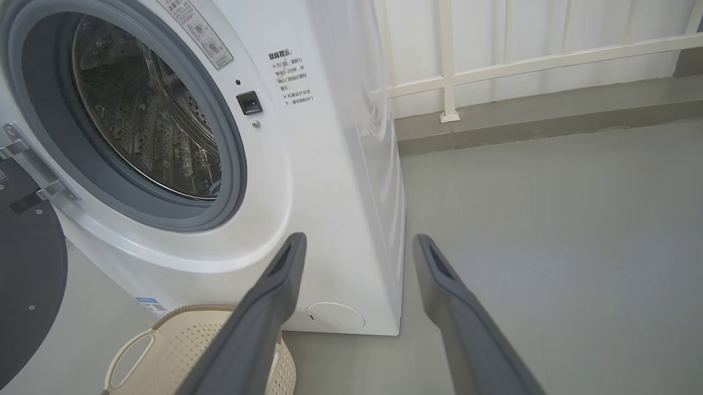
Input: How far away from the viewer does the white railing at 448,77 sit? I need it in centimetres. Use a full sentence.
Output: Relative to the camera, the white railing at 448,77 sits at a depth of 93.6cm.
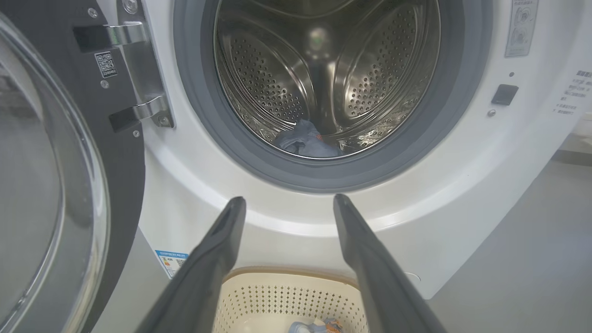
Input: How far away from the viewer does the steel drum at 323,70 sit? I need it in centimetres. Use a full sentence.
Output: Relative to the camera, the steel drum at 323,70 sits at a depth of 55.3cm.
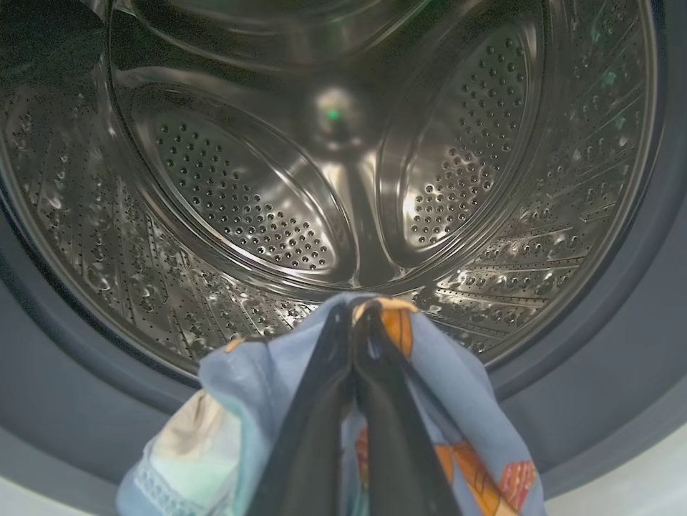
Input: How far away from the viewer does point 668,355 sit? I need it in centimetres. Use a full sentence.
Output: Relative to the camera, point 668,355 sits at a depth of 14.0cm.
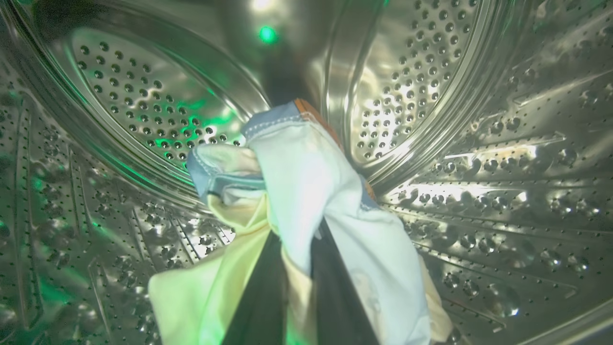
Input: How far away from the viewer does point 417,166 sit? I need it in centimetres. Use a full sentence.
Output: Relative to the camera, point 417,166 sits at a depth of 29.1cm.
